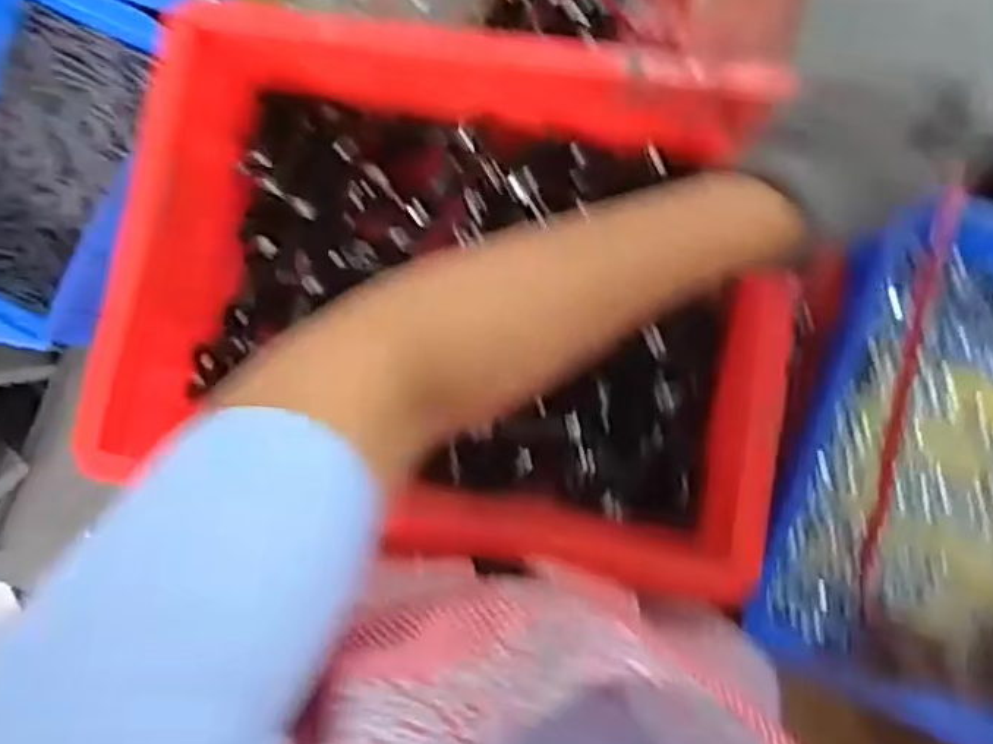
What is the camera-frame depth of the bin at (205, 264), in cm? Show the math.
Edges: (116, 232), (794, 351)
Real size parallel to the image plane: about 45.5 cm
Apparent size = sqrt((794 - 116)^2 + (351 - 232)^2) = 688 px
Focal length: about 870 px
Distance = focal length * real size / apparent size = 870 * 45.5 / 688 = 57.5 cm
